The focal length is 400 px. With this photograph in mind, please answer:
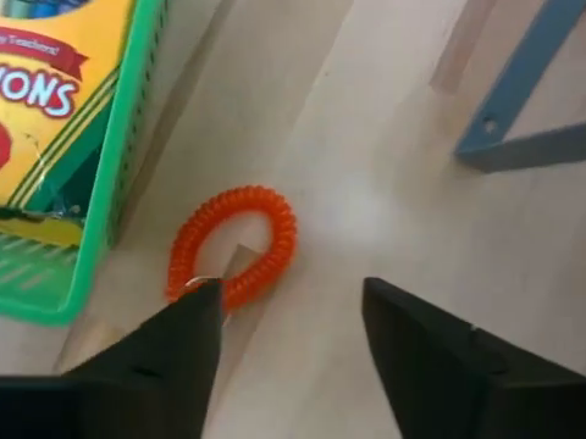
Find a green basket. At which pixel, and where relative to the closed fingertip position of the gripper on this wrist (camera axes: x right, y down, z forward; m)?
(104, 207), offset (-0.053, -0.023, -0.004)

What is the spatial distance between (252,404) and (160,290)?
0.199ft

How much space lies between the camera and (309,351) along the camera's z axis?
0.544ft

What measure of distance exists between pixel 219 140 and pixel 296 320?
0.08m

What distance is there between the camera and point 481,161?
0.565 feet

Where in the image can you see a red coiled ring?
[232,242]

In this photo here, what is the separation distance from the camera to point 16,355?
0.487 ft

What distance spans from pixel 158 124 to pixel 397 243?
11.0 centimetres

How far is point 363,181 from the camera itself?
16.8 cm

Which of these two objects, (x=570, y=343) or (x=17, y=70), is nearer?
(x=17, y=70)

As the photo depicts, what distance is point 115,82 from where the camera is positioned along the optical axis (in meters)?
0.12

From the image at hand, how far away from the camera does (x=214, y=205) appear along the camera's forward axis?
6.17 inches

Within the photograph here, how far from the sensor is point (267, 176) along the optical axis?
16.2 cm

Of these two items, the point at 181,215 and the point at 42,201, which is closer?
the point at 42,201

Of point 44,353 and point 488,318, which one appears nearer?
point 44,353

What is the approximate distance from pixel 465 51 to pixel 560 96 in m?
0.05

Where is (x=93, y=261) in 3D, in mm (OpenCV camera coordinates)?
(-55, 12, 104)

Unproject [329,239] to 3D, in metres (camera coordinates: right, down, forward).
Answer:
(0.015, 0.008, 0.166)

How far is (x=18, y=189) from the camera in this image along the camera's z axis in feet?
0.39
